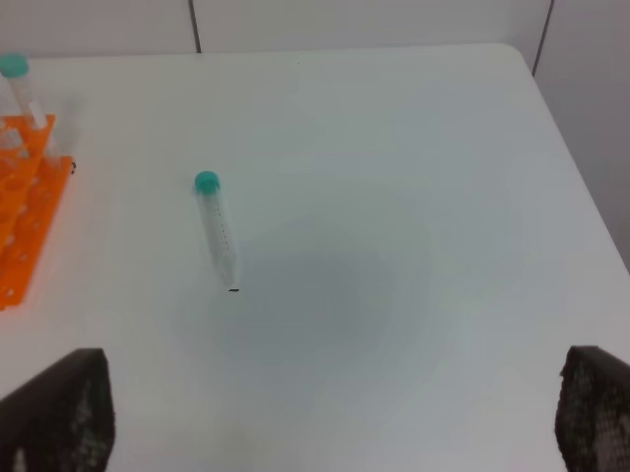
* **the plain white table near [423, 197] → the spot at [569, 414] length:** 41.7 cm
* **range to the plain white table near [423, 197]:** 52.0 cm
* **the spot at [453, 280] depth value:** 46.2 cm
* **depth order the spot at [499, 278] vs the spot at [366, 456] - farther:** the spot at [499, 278]
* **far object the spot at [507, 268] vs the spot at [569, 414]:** the spot at [507, 268]
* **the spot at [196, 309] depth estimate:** 44.4 cm
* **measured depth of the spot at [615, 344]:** 42.7 cm
